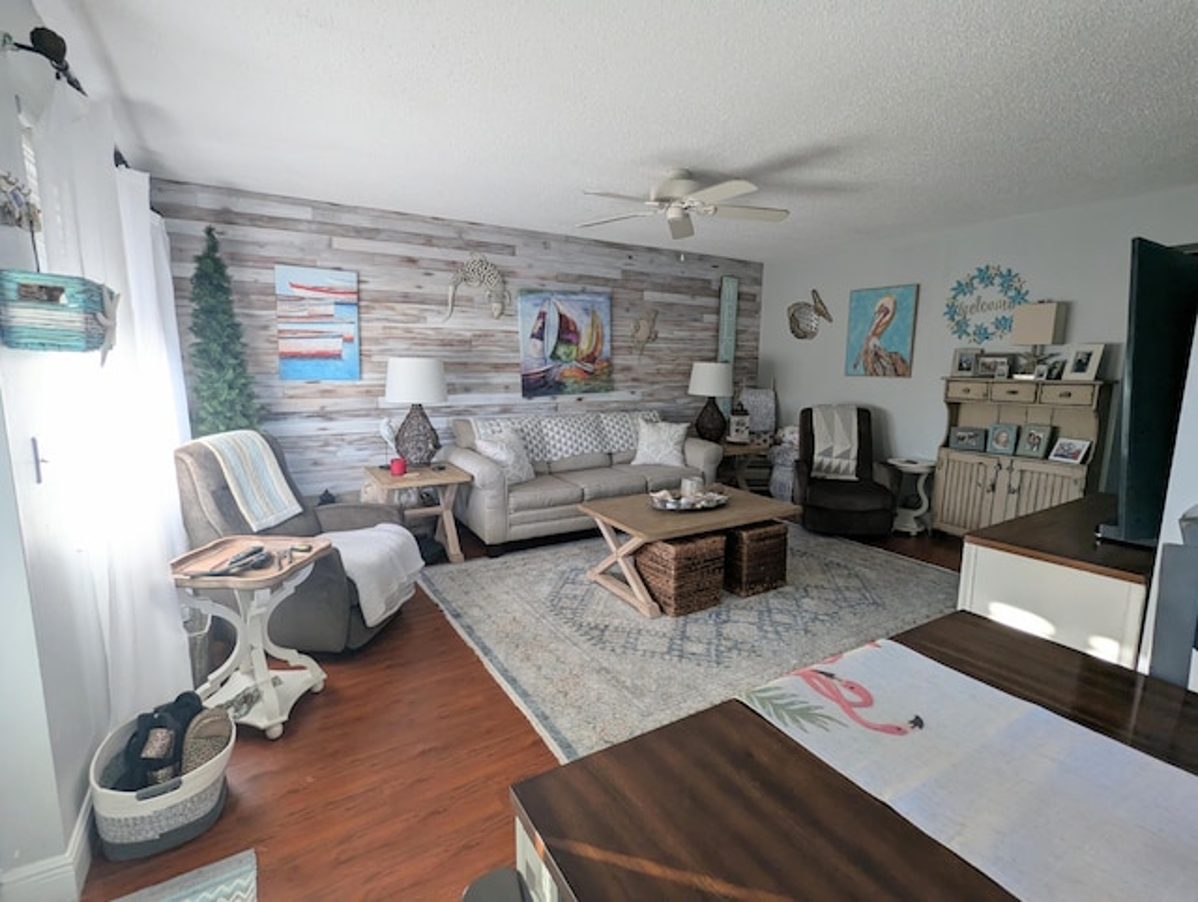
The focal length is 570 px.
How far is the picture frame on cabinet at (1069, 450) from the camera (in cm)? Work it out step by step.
Opposite edges: (1051, 448), (1088, 453)
True size ≈ 24.1 cm
Size in pixels = √((1088 - 1051)² + (453 - 448)²) = 37 px
Distance = focal length · true size / size in pixels = 570 · 24.1 / 37 = 371.3 cm
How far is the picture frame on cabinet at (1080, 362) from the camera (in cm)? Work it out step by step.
Opposite edges: (1061, 378), (1103, 344)
True size ≈ 34.3 cm
Size in pixels = √((1103 - 1061)² + (378 - 344)²) = 54 px
Distance = focal length · true size / size in pixels = 570 · 34.3 / 54 = 362.1 cm
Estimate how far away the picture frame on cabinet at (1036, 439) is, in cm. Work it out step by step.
Opposite edges: (1017, 442), (1051, 442)
True size ≈ 22.9 cm
Size in pixels = 1051 - 1017 = 34 px
Distance = focal length · true size / size in pixels = 570 · 22.9 / 34 = 383.9 cm
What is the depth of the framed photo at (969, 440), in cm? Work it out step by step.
Opposite edges: (947, 437), (986, 441)
True size ≈ 28.6 cm
Size in pixels = √((986 - 947)² + (441 - 437)²) = 39 px
Distance = focal length · true size / size in pixels = 570 · 28.6 / 39 = 418.0 cm
